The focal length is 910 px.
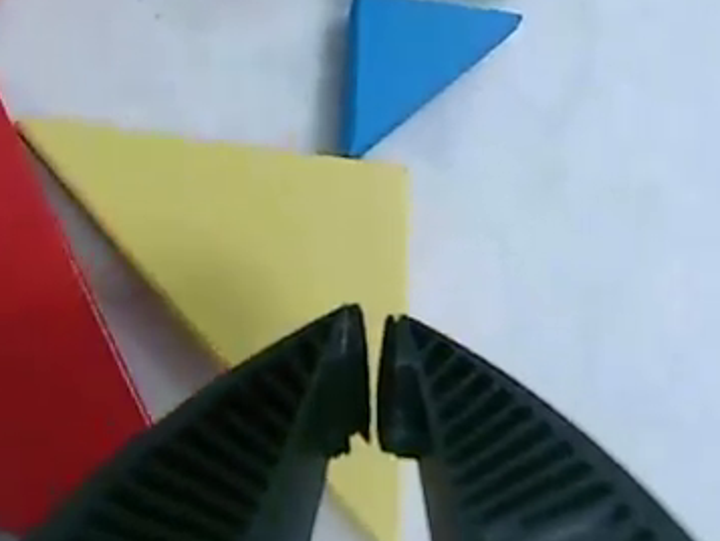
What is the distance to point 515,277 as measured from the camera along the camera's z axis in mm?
176

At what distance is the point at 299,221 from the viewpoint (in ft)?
0.540

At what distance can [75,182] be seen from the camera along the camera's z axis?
0.161 meters

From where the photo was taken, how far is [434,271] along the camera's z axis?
172 mm

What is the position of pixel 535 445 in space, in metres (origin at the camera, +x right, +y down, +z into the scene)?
(0.020, 0.019, 0.102)

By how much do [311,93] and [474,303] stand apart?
0.051m

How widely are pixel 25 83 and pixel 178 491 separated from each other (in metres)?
0.100

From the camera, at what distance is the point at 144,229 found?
0.160 m

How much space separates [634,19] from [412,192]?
0.208ft

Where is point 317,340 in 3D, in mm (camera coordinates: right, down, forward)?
(-5, 9, 121)

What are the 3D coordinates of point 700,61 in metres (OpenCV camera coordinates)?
(0.073, -0.045, 0.188)

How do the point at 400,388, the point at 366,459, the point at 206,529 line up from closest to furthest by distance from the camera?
the point at 206,529 < the point at 400,388 < the point at 366,459

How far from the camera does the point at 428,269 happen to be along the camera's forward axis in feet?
0.565

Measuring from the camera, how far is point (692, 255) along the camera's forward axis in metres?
0.182

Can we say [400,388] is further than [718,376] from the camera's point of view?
No

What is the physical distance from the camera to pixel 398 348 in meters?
0.123

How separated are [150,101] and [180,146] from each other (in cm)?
1.3

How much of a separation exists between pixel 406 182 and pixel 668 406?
2.69 inches

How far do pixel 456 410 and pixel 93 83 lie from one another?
98 millimetres

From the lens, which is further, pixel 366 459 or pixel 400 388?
pixel 366 459

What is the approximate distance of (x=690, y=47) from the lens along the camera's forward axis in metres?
0.188

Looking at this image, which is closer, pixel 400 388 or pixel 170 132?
pixel 400 388

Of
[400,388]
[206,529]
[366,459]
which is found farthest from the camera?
[366,459]
